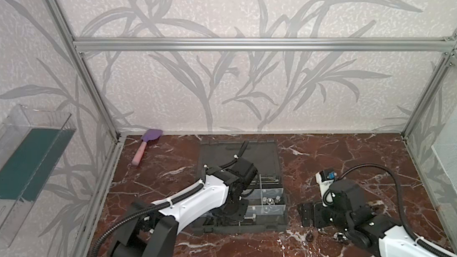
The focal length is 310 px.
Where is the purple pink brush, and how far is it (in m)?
(152, 133), 1.255 m
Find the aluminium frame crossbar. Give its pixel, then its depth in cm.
(397, 45), 96.4 cm
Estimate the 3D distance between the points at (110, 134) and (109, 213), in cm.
37.3
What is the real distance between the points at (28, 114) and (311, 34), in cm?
83.2
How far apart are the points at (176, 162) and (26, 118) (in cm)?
48.6
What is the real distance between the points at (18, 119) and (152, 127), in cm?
52.6
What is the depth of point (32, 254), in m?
0.82
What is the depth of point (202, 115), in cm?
122.3
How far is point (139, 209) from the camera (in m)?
0.52
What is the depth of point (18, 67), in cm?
76.8
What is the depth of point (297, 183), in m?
1.08
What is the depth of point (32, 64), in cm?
82.0
